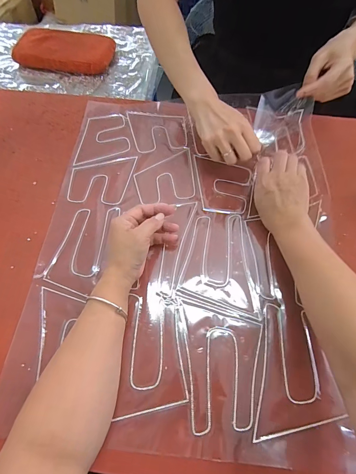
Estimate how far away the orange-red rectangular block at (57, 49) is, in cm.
78.7
